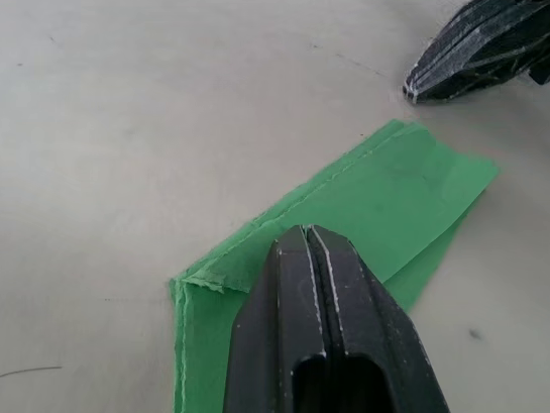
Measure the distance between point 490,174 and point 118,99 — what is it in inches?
5.19

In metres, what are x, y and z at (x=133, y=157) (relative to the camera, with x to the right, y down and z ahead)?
(-0.042, -0.015, 0.117)

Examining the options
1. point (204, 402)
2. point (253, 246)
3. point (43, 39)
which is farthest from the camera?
point (43, 39)

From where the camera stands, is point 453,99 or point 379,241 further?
point 453,99

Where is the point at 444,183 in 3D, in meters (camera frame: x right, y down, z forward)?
(0.056, -0.008, 0.131)

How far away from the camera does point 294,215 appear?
11.3cm

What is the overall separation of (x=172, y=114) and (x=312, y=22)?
0.086 metres

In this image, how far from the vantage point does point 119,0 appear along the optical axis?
0.156 meters

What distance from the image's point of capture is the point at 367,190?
122 mm

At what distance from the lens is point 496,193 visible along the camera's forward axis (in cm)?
14.0

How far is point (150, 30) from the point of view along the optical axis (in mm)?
150

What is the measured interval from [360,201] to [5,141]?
103 mm

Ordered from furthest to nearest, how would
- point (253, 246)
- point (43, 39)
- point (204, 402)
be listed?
1. point (43, 39)
2. point (253, 246)
3. point (204, 402)

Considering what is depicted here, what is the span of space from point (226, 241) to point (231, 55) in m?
0.081

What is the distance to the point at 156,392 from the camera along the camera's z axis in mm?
84

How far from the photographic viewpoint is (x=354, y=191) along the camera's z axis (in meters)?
0.121

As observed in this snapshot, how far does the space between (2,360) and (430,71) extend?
161 millimetres

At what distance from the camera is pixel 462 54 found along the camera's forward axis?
14.5cm

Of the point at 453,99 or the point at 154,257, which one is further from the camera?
the point at 453,99

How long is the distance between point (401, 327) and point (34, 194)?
0.313 feet

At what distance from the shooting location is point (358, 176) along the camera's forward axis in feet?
0.413

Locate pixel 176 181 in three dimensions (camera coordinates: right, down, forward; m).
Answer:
(-0.029, -0.007, 0.116)

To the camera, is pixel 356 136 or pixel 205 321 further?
pixel 356 136
